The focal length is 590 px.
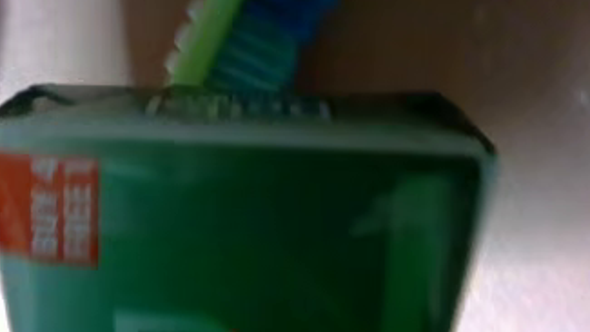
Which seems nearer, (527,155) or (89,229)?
(89,229)

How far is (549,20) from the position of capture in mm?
100

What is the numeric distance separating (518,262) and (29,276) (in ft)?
0.307

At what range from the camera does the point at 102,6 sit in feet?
0.311

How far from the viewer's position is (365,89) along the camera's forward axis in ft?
0.337

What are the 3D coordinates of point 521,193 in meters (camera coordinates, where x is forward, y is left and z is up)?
(0.113, -0.041, -0.005)

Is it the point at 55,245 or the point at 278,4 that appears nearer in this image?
the point at 55,245

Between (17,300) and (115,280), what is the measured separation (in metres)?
0.011

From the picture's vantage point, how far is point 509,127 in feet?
0.352

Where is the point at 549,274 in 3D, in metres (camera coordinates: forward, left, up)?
(0.121, -0.049, -0.021)

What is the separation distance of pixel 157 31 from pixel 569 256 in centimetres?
8.8

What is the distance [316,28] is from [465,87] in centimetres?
2.8

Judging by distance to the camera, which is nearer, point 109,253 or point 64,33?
point 109,253

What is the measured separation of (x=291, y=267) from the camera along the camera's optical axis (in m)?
0.060

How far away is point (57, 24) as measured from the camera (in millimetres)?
96

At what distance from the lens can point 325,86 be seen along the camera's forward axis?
10.2cm

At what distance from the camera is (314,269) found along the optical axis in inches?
2.38

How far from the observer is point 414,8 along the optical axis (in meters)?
0.098

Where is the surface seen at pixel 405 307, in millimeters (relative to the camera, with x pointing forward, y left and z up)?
(63, -11, -15)

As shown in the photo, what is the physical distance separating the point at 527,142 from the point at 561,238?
2.2cm
